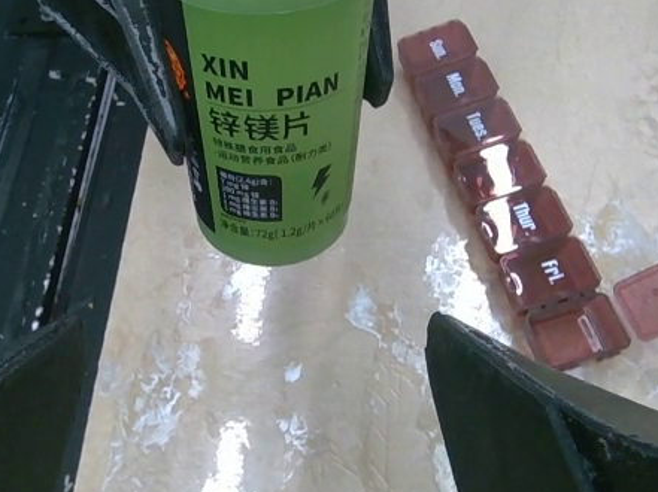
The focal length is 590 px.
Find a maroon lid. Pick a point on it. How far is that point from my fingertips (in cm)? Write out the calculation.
Where the fingertips would meet: pixel (253, 328), depth ≈ 14.9 cm
Maroon lid: pixel (548, 275), depth ≈ 26.9 cm
Forward = object depth − fingertip depth = 26.9 − 14.9 = 12.0 cm
Right of the fingertips ≈ 13.4 cm
Down from the fingertips ≈ -1.0 cm
Total distance = √(forward² + right² + down²) = √(12.0² + 13.4² + (-1.0)²) = 18.0 cm
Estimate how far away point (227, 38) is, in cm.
11.9
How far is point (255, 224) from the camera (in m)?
0.162
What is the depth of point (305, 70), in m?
0.124
